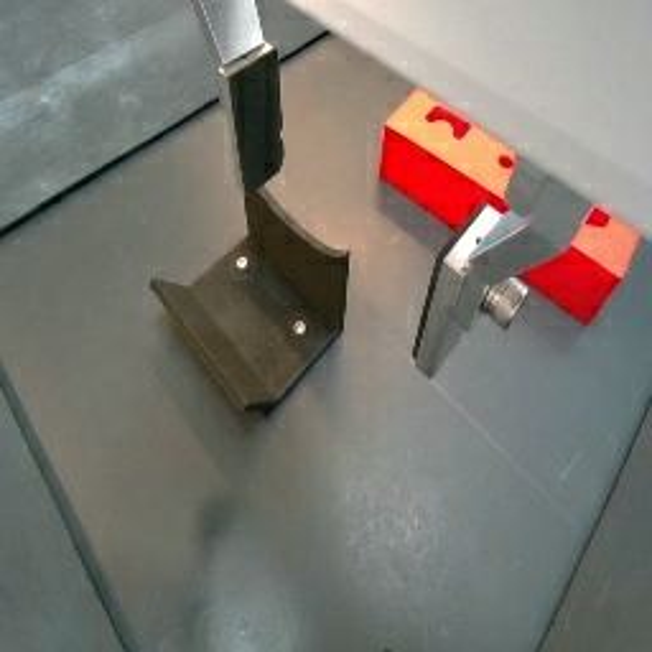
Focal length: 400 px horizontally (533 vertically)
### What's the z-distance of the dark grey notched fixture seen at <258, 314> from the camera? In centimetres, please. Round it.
It's about 34 cm away.

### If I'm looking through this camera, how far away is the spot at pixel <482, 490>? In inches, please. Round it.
Looks like 11 in.

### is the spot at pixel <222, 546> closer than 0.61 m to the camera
Yes.

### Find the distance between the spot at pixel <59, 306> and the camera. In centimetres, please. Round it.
35 cm, roughly.

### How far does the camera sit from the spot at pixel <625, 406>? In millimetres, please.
About 316 mm.

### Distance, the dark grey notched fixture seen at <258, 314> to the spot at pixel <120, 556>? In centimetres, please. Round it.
That's roughly 17 cm.

